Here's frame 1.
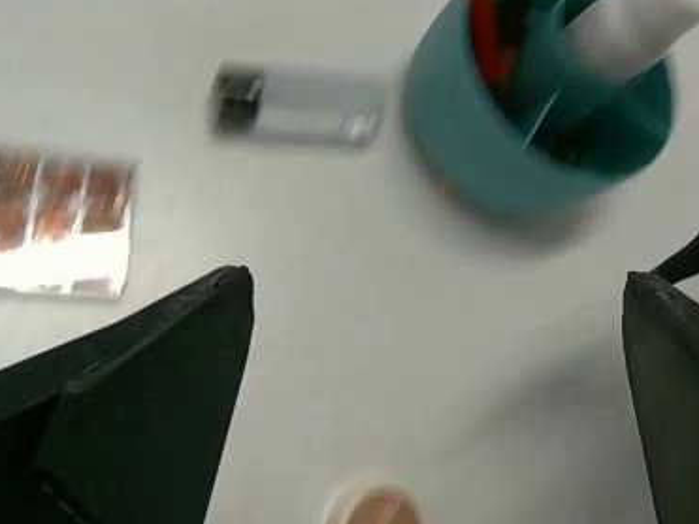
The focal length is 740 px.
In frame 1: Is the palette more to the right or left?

left

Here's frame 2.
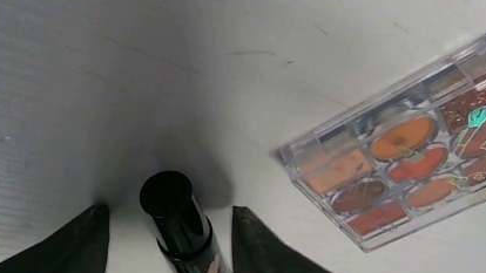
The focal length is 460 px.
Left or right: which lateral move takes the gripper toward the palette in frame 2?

right

